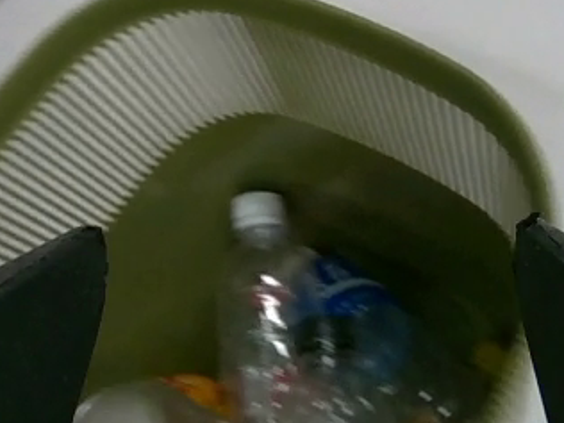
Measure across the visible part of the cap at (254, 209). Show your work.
Actual size ≈ 3.4 cm
Edge pixels: (230, 213), (285, 205)
Size in the image = sqrt((285 - 230)^2 + (213 - 205)^2) = 56 px
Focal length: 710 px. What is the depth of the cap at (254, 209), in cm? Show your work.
Distance = focal length * actual size / size in the image = 710 * 3.4 / 56 = 43.1 cm
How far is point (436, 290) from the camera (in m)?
0.453
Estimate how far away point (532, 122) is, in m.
0.541
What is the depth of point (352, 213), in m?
0.447
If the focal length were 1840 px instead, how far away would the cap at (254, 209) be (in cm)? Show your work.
Distance = focal length * actual size / size in the image = 1840 * 3.4 / 56 = 111.7 cm
